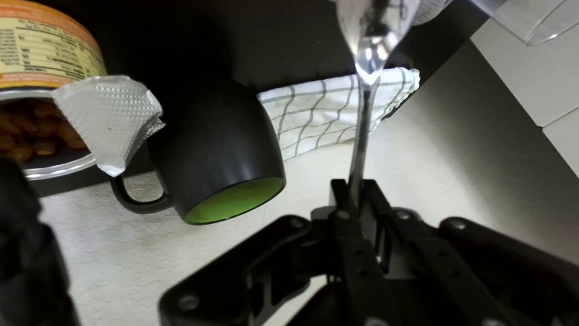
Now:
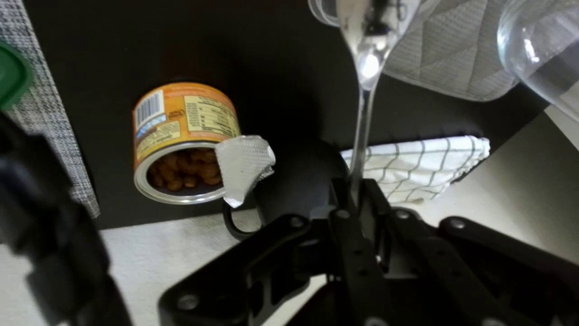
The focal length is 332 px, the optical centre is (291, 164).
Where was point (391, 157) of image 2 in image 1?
[318, 96]
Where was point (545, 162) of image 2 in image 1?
[468, 92]
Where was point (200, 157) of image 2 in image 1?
[50, 112]
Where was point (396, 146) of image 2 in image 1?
[323, 82]
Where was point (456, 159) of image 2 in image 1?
[386, 93]
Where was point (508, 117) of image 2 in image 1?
[438, 44]
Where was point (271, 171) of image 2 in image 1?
[161, 124]
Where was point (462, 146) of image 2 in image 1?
[392, 79]
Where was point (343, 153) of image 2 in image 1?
[261, 95]
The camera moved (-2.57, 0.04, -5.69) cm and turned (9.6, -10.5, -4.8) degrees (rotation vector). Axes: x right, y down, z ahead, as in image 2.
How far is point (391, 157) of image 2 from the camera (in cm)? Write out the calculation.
Same point in image 1: (318, 96)
Lens distortion: small
Corrected for the turn = (318, 96) rotated by (-9.6, 10.5, 4.8) degrees = (383, 156)
Parallax in x = 383 - 391 = -8 px, too small to triangulate
Depth by eye ≈ 42.0 cm
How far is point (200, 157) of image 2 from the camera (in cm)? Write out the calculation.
Same point in image 1: (50, 112)
Lens distortion: small
Corrected for the turn = (50, 112) rotated by (-9.6, 10.5, 4.8) degrees = (138, 155)
Parallax in x = 138 - 200 = -62 px
Pixels from centre = 138 - 291 = -153 px
Depth = (focal length · move right - pixels from centre · move ahead) / parallax = (332 · (-2.57) - (-153) · (-5.69)) / (-62) = (-853.24 - 870.57) / (-62) = -1723.81 / (-62) = 27.8 cm
